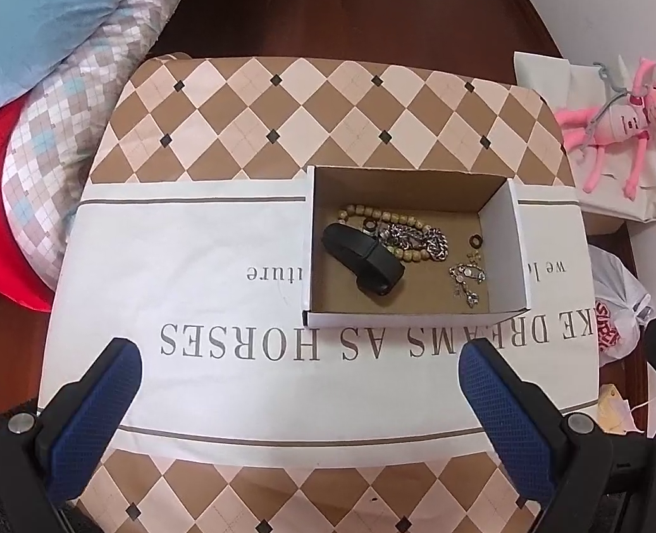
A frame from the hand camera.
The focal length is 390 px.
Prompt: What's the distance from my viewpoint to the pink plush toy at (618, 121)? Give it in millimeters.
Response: 655 mm

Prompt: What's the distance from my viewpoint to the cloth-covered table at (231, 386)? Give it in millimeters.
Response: 319 mm

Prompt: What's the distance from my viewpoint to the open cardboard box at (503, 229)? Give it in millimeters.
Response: 325 mm

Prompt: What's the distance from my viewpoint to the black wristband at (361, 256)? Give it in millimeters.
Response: 308 mm

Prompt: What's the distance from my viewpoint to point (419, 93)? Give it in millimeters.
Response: 424 mm

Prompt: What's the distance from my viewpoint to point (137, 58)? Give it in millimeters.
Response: 472 mm

